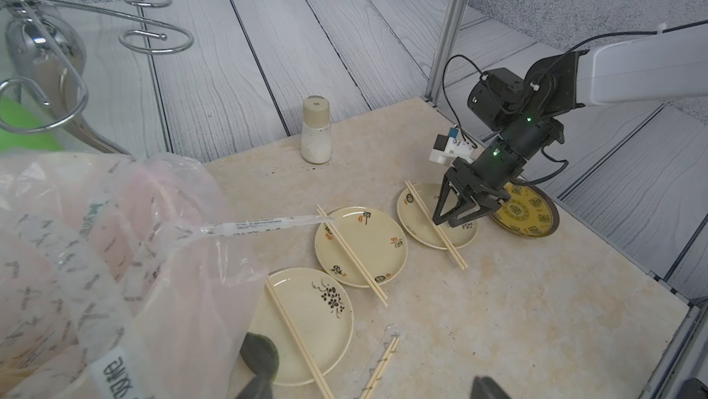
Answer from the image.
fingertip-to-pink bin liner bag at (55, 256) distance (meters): 0.200
